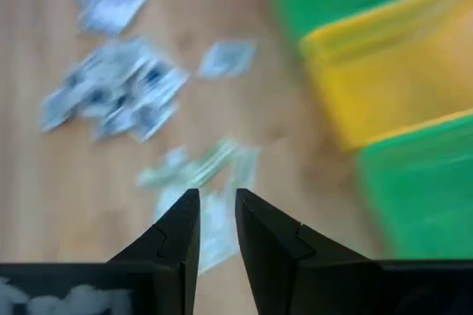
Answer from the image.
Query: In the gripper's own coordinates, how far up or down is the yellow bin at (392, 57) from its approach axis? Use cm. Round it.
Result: Just 5 cm up.
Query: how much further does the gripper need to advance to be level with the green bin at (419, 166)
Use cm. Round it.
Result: 13 cm more.
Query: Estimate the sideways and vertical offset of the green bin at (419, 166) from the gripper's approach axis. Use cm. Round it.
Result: Go 18 cm right and 4 cm down.
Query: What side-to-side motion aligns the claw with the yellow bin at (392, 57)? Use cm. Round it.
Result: About 19 cm right, I think.
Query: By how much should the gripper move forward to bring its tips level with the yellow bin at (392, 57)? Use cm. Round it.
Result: 21 cm from the fingertips.
